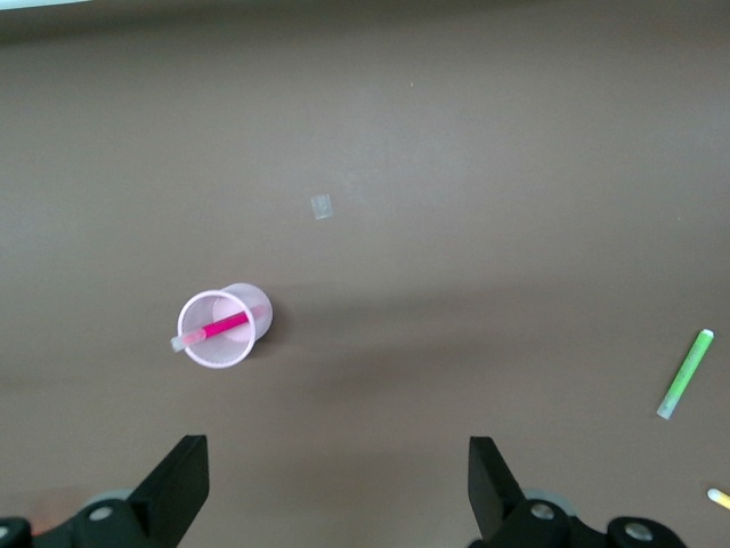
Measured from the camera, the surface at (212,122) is 56.5 centimeters away.
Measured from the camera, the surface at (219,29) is 54.9 centimeters away.
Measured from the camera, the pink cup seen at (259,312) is 54.5 centimeters away.
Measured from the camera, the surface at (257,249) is 58.7 centimeters away.
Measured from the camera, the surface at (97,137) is 57.1 centimeters away.
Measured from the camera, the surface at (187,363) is 61.3 centimeters away.
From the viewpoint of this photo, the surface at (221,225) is 58.4 centimeters away.
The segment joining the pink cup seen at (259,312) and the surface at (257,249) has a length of 9.2 centimeters.
